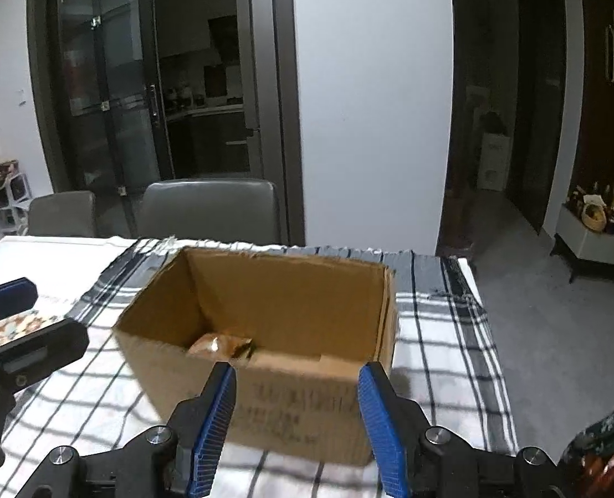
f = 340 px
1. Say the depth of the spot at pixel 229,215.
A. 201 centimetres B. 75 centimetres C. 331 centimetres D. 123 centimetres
B. 75 centimetres
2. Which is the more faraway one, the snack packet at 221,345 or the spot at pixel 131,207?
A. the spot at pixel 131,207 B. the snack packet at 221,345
A. the spot at pixel 131,207
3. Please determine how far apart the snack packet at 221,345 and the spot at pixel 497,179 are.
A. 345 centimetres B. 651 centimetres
A. 345 centimetres
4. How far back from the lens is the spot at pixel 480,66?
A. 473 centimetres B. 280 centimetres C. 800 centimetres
B. 280 centimetres
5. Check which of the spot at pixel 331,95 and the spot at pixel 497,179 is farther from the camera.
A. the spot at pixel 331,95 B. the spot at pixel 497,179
B. the spot at pixel 497,179
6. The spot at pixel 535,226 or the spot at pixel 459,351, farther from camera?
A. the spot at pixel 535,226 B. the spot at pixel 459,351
A. the spot at pixel 535,226
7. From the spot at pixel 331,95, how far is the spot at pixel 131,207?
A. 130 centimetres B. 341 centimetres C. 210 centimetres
A. 130 centimetres
